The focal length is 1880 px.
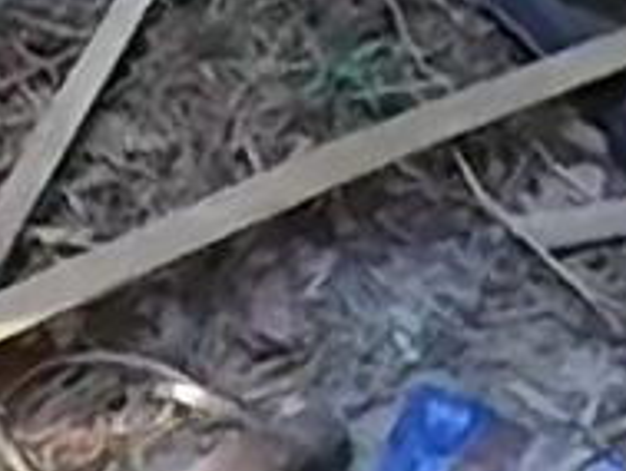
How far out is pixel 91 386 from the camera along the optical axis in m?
0.846

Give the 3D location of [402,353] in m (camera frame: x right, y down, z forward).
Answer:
(0.041, 0.054, 0.875)

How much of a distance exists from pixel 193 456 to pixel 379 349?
0.339 ft

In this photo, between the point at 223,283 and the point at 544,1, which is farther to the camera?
the point at 544,1

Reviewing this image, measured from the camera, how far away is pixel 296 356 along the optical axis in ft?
2.852

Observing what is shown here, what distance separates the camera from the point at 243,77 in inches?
37.20

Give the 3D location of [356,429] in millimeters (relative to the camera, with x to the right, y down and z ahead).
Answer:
(19, 87, 856)

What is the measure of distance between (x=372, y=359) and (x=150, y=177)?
14.2 centimetres

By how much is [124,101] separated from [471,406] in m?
0.235

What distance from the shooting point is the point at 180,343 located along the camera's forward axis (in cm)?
86.4

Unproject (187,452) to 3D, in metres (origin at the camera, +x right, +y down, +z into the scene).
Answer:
(-0.056, 0.096, 0.834)

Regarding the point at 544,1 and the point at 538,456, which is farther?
the point at 544,1

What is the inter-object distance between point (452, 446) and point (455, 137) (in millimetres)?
158

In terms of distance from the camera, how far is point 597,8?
39.21 inches

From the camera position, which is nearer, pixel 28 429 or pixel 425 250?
pixel 28 429

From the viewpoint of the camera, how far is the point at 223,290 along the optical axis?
0.879 m

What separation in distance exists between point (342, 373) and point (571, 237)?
138mm

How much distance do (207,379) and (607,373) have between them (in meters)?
0.184

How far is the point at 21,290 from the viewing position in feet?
2.771

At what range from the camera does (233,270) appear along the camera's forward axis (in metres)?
0.885

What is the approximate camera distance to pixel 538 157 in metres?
0.940
